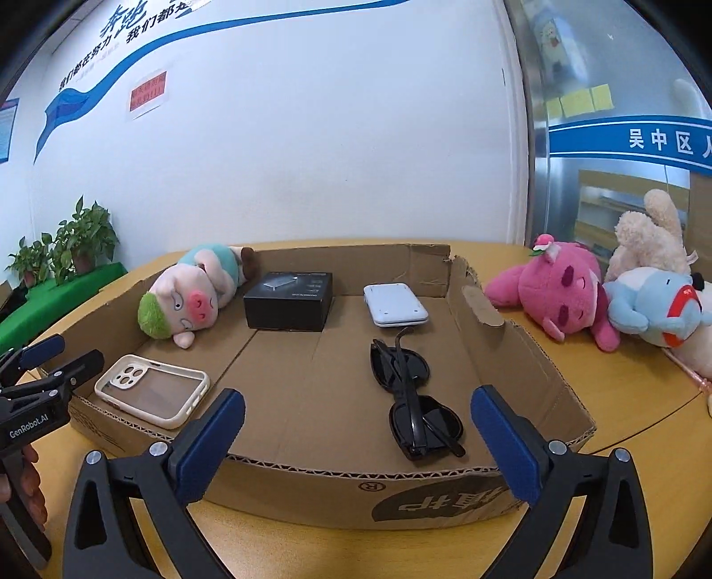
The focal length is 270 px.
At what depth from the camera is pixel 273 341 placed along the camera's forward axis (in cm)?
30.2

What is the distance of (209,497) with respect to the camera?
12.0 centimetres

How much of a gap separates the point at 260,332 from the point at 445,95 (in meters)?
0.855

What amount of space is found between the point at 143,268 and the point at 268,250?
0.647 m

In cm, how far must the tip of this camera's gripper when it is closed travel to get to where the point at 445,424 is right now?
9.0

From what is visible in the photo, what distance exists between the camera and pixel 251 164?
2.481ft

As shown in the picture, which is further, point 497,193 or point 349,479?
point 497,193

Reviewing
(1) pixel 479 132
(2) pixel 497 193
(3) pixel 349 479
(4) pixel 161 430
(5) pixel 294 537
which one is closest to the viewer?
(3) pixel 349 479

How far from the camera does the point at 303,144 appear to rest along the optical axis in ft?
2.383

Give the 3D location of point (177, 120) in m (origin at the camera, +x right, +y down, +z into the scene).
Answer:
(-0.663, -0.695, 0.664)

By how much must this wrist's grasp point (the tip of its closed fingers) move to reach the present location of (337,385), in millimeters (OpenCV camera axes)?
(-18, 32, 107)

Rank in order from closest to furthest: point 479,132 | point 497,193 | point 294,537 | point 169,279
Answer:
point 294,537 < point 169,279 < point 479,132 < point 497,193

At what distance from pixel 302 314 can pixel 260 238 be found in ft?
2.158

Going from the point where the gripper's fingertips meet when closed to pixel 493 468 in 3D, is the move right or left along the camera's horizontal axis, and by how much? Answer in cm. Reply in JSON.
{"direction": "right", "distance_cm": 5.0}

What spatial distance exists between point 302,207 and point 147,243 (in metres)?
0.723

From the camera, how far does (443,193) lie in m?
0.774

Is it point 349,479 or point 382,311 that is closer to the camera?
point 349,479

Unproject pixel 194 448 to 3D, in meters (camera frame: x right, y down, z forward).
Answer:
(-0.049, 0.043, 0.064)

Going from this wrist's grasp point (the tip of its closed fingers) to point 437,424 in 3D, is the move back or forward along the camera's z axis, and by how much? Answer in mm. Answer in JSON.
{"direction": "forward", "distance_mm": 42}

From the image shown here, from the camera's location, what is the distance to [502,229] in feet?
2.642

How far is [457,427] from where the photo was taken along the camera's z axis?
0.579 ft

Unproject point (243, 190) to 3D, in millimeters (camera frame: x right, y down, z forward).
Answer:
(-377, -392, 794)

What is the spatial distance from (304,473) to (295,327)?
248 mm

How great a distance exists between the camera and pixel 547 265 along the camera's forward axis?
10.96 inches

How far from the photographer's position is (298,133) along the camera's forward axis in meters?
0.711

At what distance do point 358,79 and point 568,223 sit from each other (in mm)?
785
